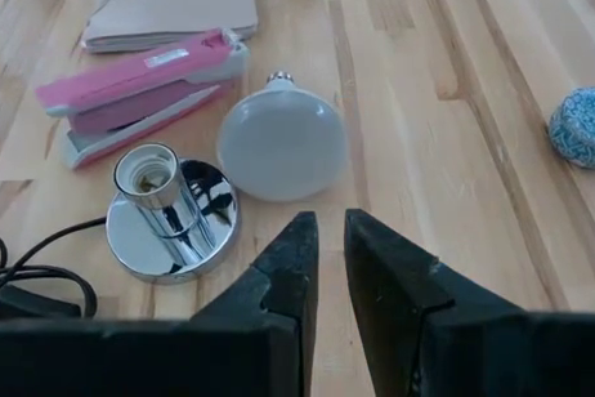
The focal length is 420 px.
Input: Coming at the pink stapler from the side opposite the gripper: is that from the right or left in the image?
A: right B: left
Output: B
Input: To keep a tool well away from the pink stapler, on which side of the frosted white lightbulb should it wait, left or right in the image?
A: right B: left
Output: A
